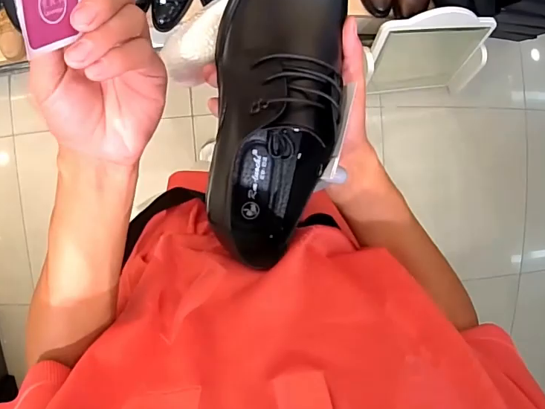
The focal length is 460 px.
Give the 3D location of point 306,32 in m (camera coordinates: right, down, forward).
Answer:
(0.031, -0.132, 0.338)

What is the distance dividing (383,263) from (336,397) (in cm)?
14.2

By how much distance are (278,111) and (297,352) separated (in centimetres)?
15.6

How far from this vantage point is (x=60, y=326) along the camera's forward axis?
0.319 metres

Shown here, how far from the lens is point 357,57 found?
352 millimetres

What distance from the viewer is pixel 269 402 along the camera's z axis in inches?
9.34

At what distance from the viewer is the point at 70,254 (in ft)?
0.998

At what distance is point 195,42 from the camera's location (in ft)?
1.183

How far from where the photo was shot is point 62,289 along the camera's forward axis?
1.027 ft

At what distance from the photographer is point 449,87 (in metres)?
1.458

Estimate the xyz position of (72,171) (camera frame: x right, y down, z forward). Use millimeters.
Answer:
(-131, -23, 281)

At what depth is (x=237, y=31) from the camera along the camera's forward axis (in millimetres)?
348

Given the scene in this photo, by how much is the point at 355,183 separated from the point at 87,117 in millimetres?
234

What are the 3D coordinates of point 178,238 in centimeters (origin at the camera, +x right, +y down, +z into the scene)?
(-8.5, 3.1, 40.8)

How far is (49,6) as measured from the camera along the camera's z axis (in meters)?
0.187
